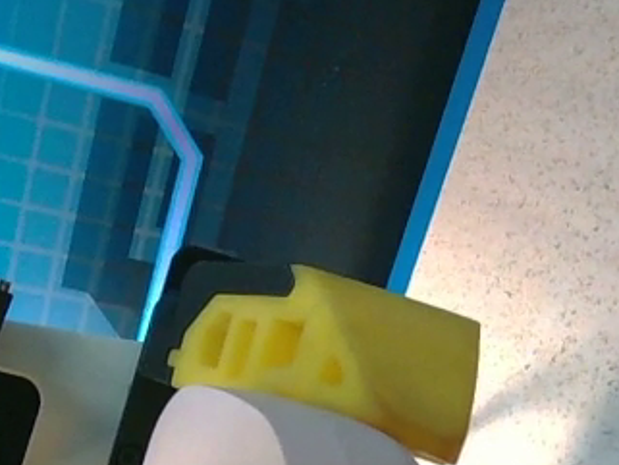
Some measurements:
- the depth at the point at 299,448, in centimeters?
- 8 centimeters
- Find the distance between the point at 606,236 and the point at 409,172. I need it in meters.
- 0.30 meters
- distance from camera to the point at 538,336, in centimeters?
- 48 centimeters
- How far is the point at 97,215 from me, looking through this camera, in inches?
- 26 inches
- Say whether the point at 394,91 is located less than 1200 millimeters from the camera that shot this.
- yes
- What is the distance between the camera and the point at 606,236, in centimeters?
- 44 centimeters
